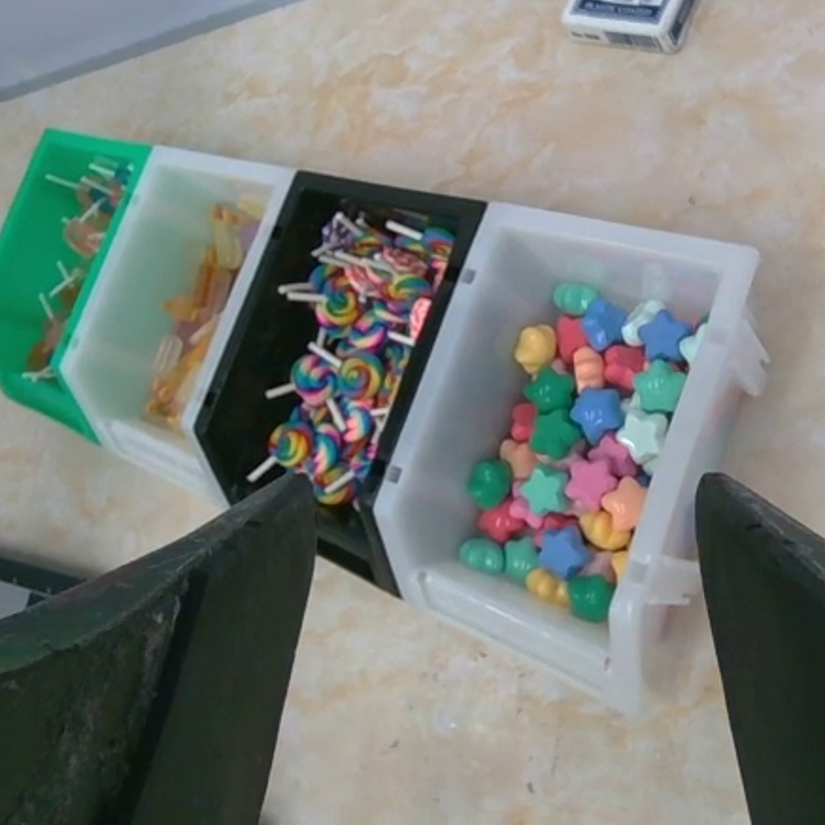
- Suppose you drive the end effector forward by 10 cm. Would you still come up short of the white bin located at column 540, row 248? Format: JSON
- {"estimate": true}
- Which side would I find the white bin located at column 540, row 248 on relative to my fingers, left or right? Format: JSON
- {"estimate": "right"}
